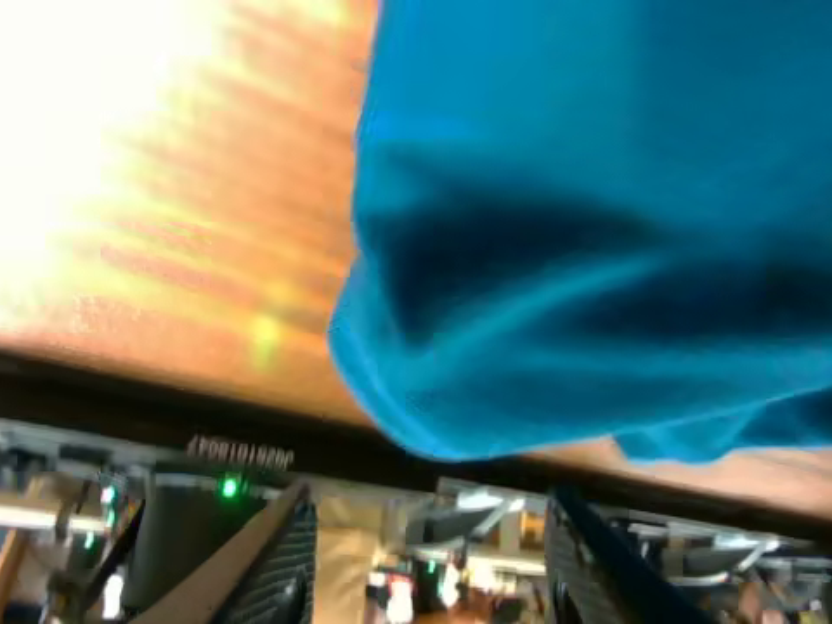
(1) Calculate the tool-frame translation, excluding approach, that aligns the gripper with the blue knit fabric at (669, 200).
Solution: You'd go 4.3 centimetres to the right and 4.7 centimetres up.
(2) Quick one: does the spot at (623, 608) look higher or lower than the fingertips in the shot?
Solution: The spot at (623, 608) is lower in the shot.
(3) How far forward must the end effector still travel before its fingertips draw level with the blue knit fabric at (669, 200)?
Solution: About 2.7 centimetres along the axis.
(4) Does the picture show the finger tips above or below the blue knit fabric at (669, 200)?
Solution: The finger tips appear below the blue knit fabric at (669, 200) in the picture.
